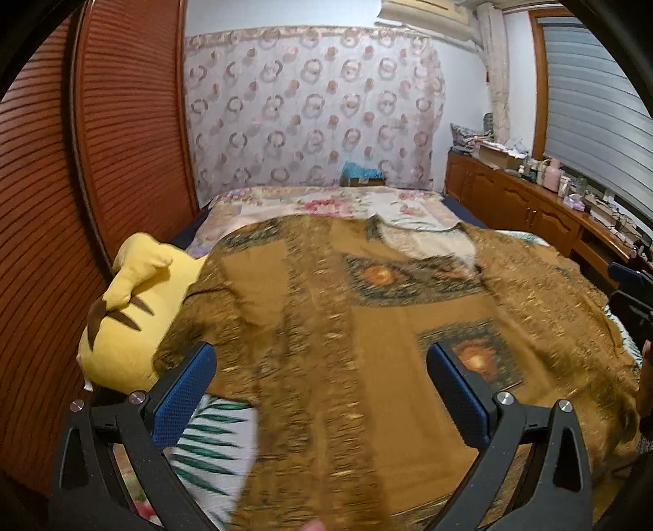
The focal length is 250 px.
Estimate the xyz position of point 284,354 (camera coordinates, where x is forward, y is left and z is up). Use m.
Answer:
(0.194, 0.028, -0.063)

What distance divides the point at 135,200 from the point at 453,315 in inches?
34.17

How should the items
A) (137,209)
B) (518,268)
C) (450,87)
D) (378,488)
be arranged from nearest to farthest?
1. (378,488)
2. (518,268)
3. (137,209)
4. (450,87)

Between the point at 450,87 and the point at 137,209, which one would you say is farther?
the point at 450,87

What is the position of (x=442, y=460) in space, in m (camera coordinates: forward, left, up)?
(0.125, -0.085, -0.130)

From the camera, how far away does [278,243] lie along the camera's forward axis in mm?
303

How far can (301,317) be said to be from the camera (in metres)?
0.217

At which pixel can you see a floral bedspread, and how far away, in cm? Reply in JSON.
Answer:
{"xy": [327, 200], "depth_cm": 121.6}

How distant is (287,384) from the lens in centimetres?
17.7

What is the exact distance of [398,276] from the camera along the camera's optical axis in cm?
28.6

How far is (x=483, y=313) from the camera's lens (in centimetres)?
23.6

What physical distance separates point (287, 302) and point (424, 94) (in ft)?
7.359

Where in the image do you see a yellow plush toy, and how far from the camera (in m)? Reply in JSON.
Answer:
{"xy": [127, 319], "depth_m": 0.338}

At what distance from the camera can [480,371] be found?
183 mm

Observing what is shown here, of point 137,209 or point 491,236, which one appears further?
point 137,209

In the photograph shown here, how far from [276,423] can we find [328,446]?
0.129ft

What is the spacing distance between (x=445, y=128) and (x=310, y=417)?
2438 mm

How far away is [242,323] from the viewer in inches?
8.24

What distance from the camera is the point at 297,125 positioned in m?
1.708
